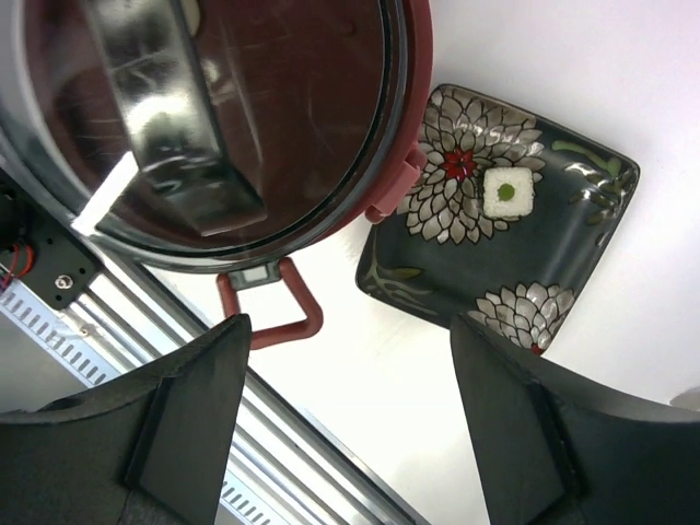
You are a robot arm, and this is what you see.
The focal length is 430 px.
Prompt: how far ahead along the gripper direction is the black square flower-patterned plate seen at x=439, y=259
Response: 17.6 cm

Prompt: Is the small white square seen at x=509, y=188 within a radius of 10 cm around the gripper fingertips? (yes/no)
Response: no

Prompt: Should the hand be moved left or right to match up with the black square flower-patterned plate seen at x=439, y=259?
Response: right

